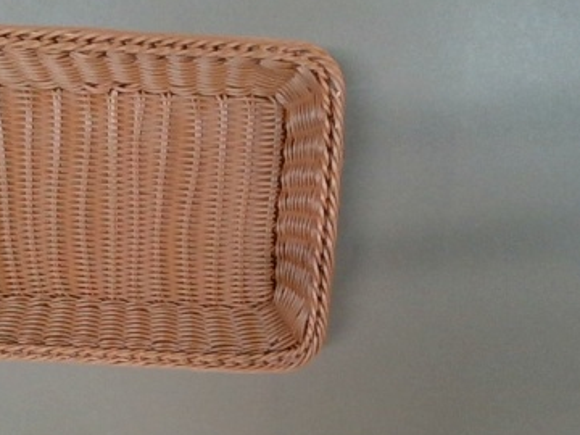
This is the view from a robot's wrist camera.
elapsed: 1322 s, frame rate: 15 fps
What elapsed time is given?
1322 s
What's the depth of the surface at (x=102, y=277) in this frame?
about 51.7 centimeters
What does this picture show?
An empty, orange-brown woven basket sits on a plain grey surface, partly cut off at the left edge.
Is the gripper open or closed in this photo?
No gripper is visible in the photo, so it can't be told.
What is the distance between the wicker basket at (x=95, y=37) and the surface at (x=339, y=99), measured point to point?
about 17.5 centimeters
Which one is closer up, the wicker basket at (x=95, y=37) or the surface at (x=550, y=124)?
the wicker basket at (x=95, y=37)
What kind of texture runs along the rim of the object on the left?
A braided, rope-like weave
